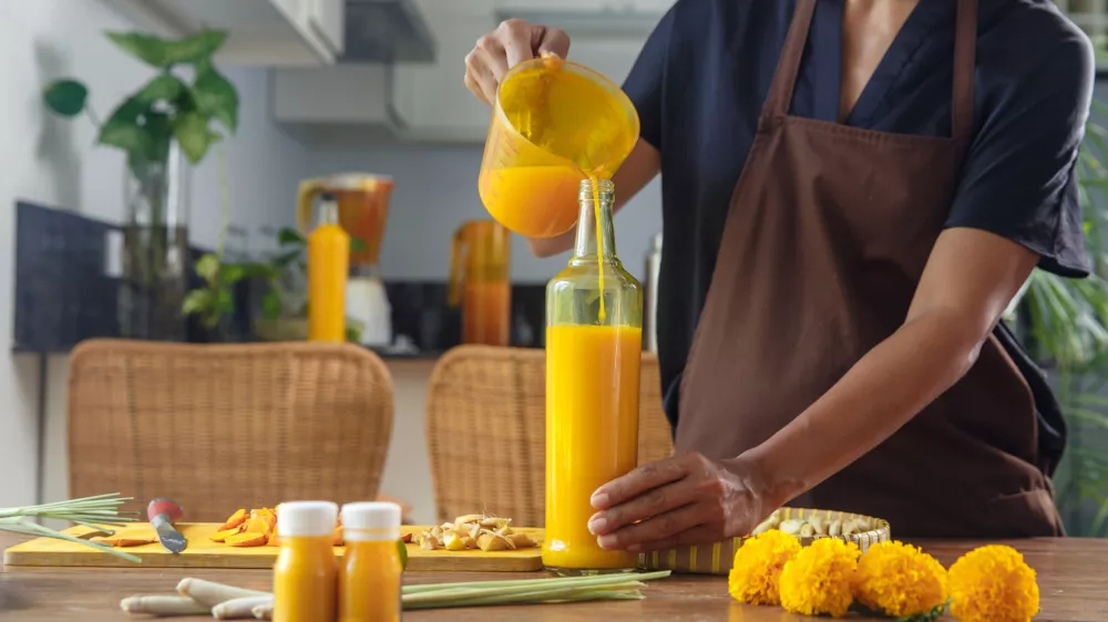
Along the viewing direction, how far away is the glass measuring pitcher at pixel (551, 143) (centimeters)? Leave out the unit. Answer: 157.5
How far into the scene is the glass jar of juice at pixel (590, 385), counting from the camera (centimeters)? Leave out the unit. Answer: 148.0
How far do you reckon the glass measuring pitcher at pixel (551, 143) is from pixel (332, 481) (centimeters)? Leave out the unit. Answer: 78.8
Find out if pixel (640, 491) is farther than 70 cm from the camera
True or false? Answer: True
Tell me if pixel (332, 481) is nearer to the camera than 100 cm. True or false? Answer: False
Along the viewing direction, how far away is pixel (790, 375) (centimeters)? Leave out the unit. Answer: 186.4
